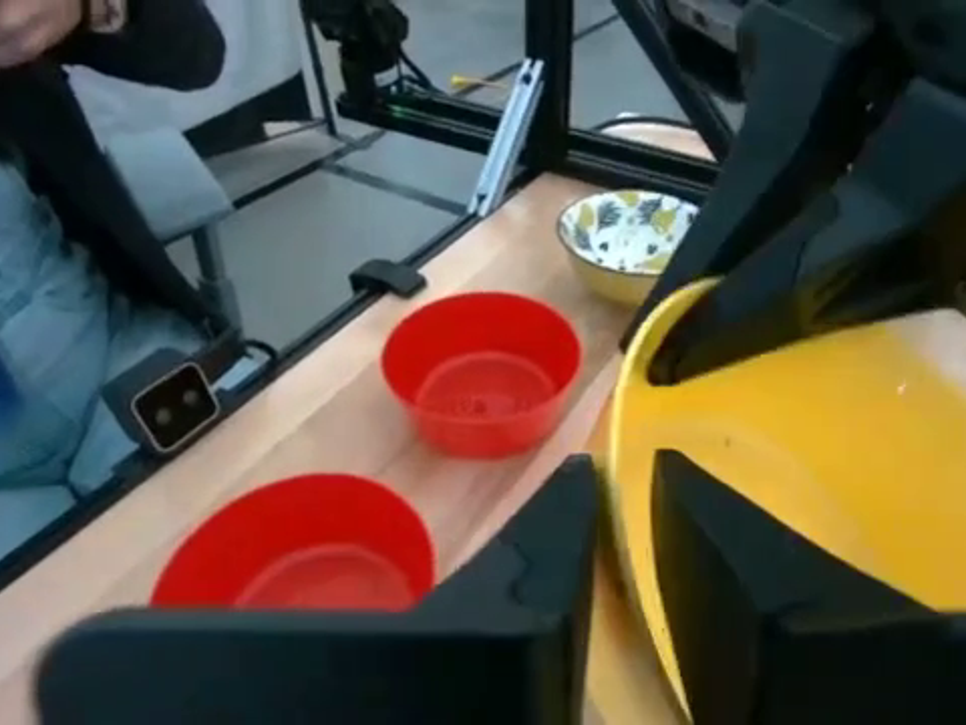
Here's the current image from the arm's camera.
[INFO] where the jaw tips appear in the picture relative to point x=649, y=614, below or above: Above
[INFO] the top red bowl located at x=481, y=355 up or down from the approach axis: Down
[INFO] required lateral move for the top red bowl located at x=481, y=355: Left
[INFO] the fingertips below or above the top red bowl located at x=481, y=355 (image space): Below
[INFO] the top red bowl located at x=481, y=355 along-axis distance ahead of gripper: 0.330 meters
